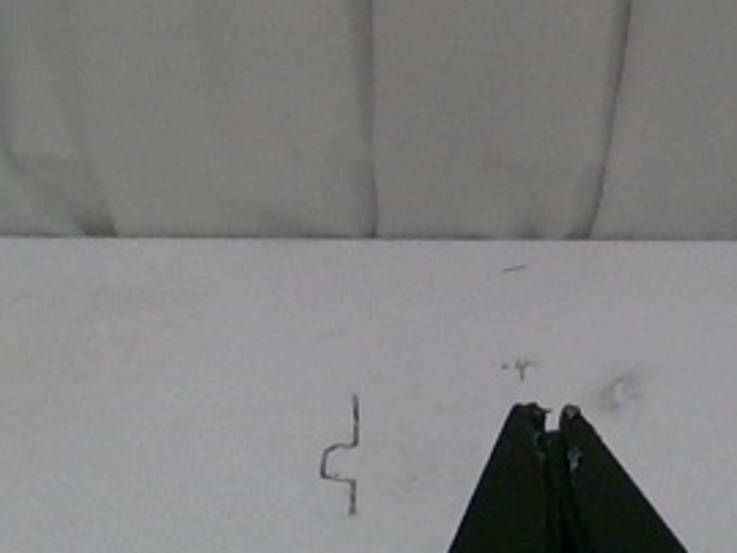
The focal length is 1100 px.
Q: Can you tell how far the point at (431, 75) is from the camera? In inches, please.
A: 20.4 in
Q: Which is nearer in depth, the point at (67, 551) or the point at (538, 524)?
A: the point at (538, 524)
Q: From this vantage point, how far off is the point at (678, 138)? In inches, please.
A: 21.3 in
